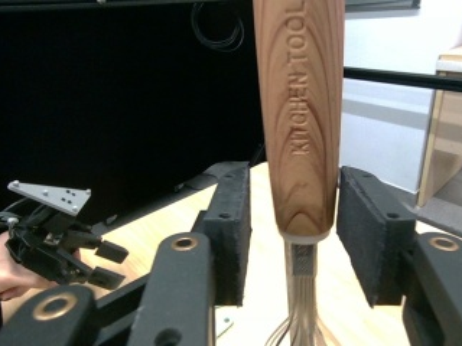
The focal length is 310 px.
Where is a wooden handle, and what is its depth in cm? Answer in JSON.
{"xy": [298, 25], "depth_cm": 7.8}
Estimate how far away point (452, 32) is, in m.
1.258
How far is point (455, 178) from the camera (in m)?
1.749
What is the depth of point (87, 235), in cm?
42.5
